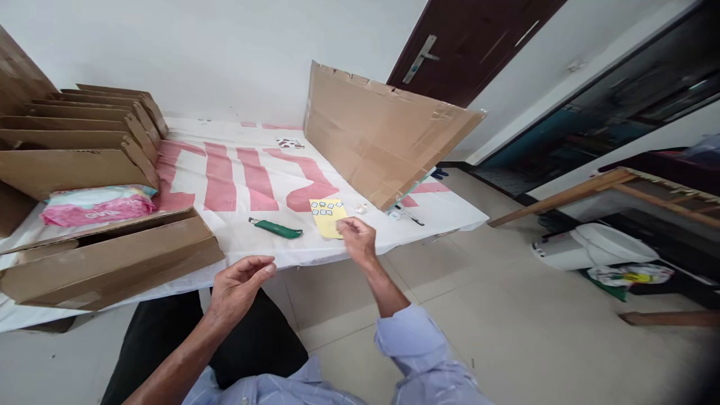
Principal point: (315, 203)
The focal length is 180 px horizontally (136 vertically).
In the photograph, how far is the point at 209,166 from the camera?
2.243ft

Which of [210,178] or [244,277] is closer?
[244,277]

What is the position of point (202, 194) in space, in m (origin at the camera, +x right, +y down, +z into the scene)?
(-0.355, -0.038, 0.559)

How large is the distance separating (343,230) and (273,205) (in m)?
0.29

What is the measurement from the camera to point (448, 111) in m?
0.38

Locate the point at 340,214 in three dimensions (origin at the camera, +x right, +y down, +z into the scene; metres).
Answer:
(0.087, 0.049, 0.602)

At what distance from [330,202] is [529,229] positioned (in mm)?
2182

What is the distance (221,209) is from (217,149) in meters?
0.44

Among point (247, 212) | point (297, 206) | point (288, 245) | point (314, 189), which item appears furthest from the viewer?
point (314, 189)

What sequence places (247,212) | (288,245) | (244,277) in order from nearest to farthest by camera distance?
1. (244,277)
2. (288,245)
3. (247,212)

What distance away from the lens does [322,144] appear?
85.2 centimetres

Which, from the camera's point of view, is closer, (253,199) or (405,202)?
(253,199)

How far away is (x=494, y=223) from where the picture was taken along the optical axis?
154.5cm

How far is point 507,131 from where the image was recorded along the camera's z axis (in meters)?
1.93

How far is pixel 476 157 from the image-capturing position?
2205mm

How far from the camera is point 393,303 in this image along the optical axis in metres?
0.33

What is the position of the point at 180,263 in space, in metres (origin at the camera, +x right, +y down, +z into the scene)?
(-0.250, 0.148, 0.330)

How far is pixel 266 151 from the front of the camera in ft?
2.73

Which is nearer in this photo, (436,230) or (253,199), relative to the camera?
(253,199)

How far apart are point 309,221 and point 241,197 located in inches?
9.70

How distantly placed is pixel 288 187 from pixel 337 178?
231 mm

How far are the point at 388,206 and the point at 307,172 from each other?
0.37m

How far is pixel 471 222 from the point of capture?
73.1cm
